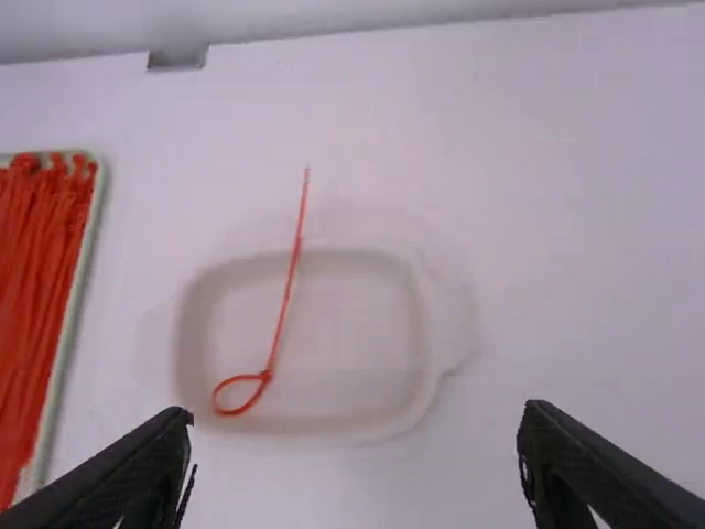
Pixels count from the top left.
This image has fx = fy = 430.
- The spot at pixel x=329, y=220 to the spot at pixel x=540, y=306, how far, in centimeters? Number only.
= 18.5
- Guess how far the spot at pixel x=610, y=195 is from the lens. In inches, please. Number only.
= 14.1
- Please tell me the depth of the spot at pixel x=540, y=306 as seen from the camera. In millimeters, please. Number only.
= 333
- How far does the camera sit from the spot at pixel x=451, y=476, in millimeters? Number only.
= 300
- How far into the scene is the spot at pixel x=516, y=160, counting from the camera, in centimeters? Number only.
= 37.7
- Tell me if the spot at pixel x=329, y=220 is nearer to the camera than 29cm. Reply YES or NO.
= NO
